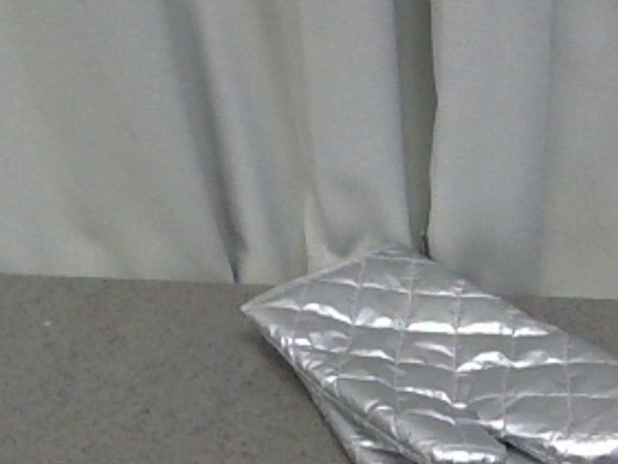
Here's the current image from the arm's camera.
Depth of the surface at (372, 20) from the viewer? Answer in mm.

604

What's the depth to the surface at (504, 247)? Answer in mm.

677

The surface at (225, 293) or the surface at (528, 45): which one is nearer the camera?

surface at (528, 45)

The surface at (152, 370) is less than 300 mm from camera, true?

no

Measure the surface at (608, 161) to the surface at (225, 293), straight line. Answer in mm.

313

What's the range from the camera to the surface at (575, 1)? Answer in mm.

595

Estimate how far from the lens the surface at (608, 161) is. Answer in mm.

645

